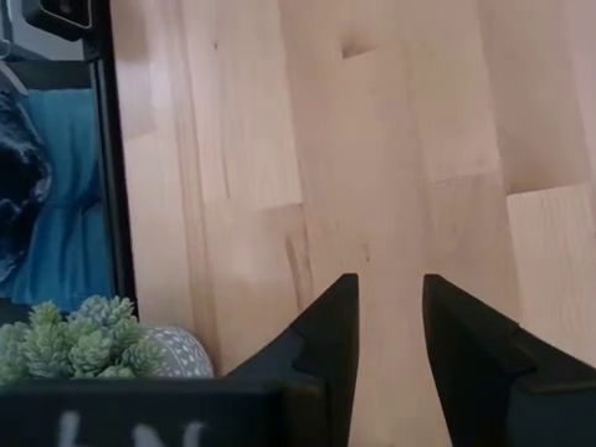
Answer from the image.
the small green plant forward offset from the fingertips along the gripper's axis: 4.2 inches
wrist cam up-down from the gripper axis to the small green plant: down by 3.9 inches
